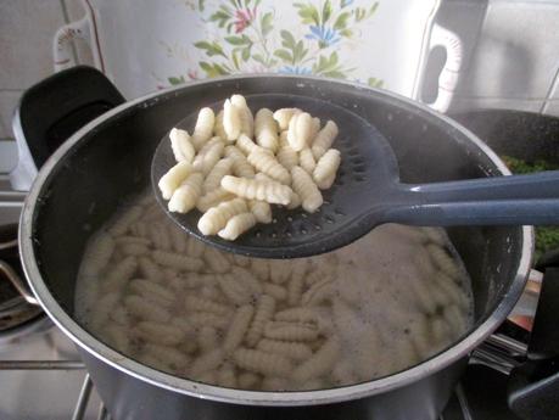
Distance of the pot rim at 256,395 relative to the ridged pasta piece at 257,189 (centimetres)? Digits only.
10.4
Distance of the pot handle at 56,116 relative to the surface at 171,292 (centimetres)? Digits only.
11.6
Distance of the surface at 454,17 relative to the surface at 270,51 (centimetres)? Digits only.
12.5
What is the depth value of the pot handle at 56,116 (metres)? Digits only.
0.445
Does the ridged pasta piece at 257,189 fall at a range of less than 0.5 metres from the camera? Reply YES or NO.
YES
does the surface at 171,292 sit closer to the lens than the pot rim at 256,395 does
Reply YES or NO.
NO
